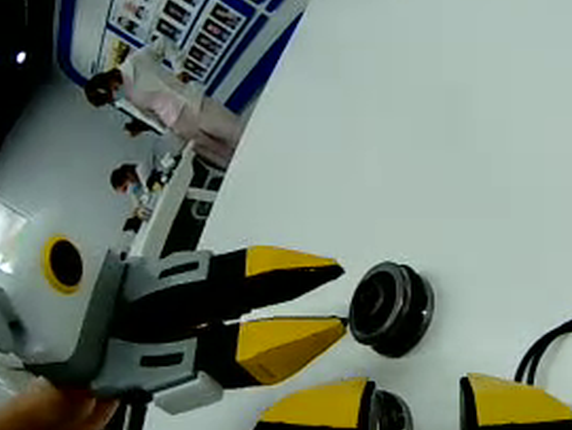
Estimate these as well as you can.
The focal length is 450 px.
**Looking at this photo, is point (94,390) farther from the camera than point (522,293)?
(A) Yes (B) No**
A

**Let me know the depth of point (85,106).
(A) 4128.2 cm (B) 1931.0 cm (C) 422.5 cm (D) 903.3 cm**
C

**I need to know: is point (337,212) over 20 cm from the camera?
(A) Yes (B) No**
A

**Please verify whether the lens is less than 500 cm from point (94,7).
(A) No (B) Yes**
B

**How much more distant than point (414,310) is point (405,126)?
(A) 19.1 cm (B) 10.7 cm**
B

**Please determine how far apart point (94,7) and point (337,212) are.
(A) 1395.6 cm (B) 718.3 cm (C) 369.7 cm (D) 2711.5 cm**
C

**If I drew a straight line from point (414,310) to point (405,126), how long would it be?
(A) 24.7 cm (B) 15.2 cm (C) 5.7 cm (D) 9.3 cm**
B

